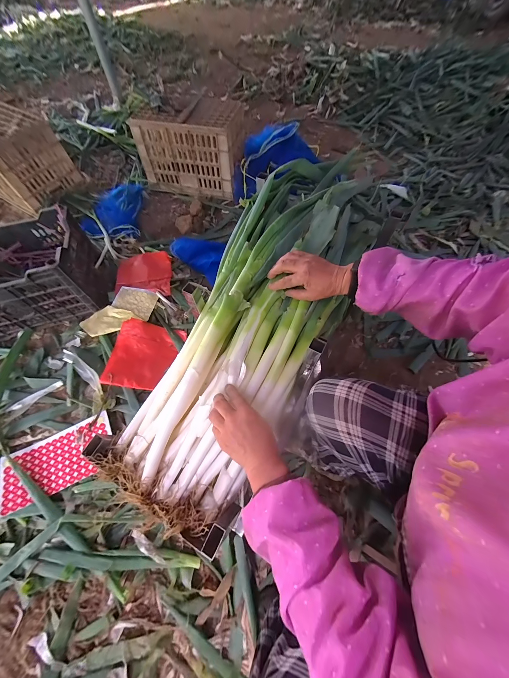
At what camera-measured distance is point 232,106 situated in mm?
1121

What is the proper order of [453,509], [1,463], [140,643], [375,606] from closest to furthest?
[453,509], [375,606], [140,643], [1,463]

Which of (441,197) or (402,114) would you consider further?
(402,114)

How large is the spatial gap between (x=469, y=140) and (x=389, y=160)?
1.763 ft

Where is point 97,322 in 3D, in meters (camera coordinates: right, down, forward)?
(-0.576, -0.060, 0.869)

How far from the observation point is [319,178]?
60.8 centimetres

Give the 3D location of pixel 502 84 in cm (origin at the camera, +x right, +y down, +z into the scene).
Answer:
(170.8, -175.1, 163.4)

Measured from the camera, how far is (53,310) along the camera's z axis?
85.9 cm

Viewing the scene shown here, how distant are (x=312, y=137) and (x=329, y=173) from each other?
4.671 feet

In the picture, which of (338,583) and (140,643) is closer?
(338,583)

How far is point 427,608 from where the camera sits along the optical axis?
203 mm

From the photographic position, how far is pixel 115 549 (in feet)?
1.943

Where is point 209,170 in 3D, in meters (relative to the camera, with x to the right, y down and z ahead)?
(-0.226, -0.844, 1.191)

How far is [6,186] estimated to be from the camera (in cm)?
113.3

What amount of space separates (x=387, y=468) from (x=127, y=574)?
2.316ft

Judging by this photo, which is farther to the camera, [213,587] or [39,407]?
[39,407]

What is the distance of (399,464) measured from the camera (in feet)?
1.062

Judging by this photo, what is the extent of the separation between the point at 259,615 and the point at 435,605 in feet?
1.775

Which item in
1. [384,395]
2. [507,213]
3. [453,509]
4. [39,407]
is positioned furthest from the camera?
[507,213]

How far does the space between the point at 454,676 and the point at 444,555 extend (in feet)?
0.267

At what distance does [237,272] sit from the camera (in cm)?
49.6

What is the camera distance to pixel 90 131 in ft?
5.009

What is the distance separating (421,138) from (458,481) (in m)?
2.281
